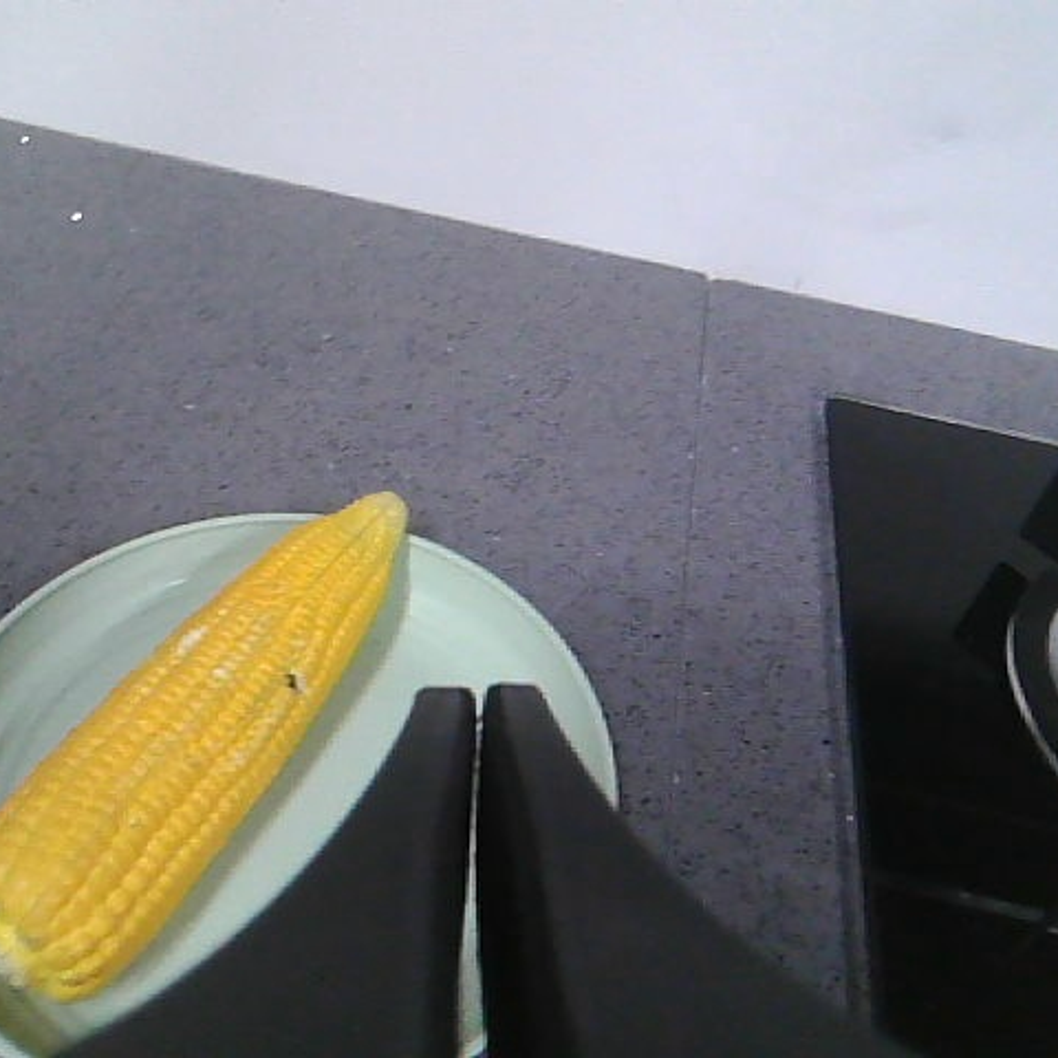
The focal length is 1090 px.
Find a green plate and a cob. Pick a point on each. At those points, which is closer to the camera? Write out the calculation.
Green plate: at (450, 629), depth ≈ 37.5 cm
Cob: at (89, 858), depth ≈ 26.0 cm
Comparison: 26.0 < 37.5
Closer to the camera: cob
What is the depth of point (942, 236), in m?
0.572
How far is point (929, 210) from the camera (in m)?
0.565
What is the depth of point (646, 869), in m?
0.082
